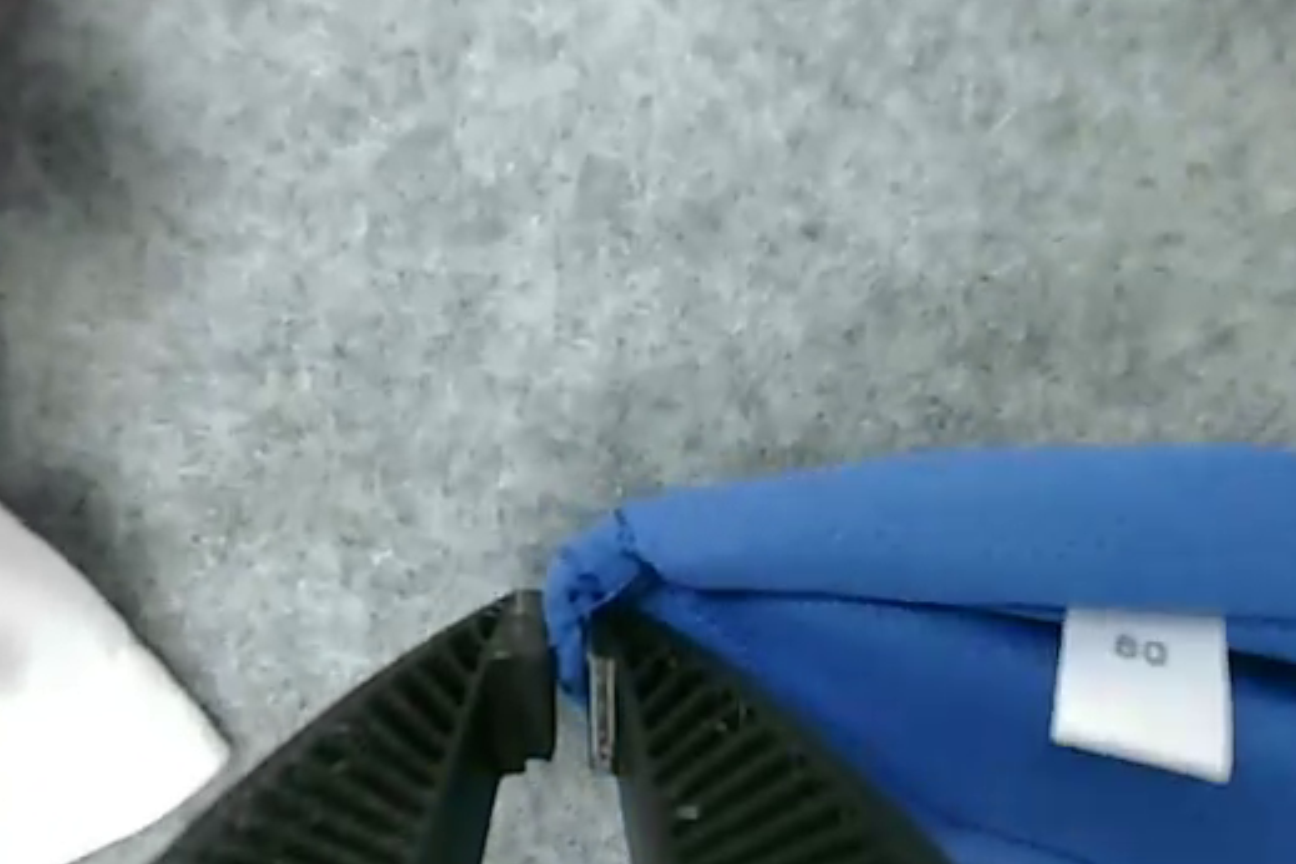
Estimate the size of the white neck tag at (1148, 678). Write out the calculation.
True size: about 1.4 cm
Endpoints: (1139, 761), (1156, 612)
Size in pixels = sqrt((1156 - 1139)^2 + (761 - 612)^2) = 150 px
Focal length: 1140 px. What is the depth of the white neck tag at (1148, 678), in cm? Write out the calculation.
Distance = focal length * true size / size in pixels = 1140 * 1.4 / 150 = 10.6 cm
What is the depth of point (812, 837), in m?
0.088
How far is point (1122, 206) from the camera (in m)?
0.120
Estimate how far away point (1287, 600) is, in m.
0.106
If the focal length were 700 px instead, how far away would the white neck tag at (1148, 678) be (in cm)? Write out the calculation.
Distance = focal length * true size / size in pixels = 700 * 1.4 / 150 = 6.5 cm
